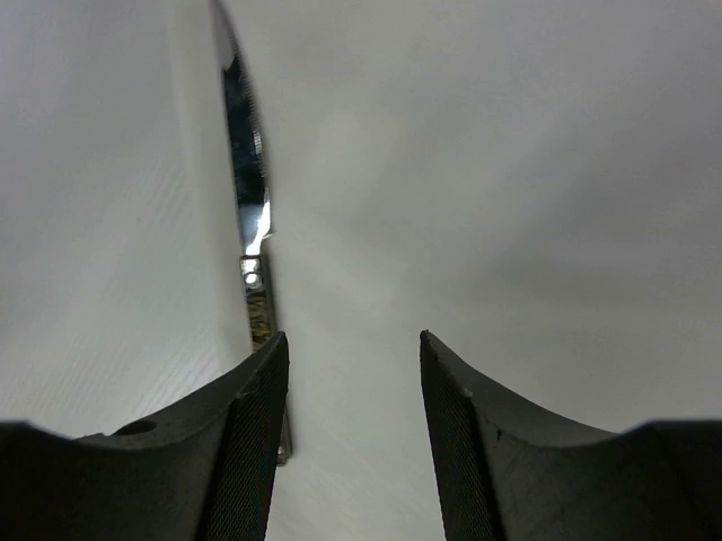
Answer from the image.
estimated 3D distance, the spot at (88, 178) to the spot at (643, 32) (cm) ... 26.0
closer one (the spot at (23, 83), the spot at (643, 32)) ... spot at (643, 32)
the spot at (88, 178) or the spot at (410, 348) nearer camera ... spot at (410, 348)
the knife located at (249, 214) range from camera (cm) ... 21.1
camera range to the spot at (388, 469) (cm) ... 22.4
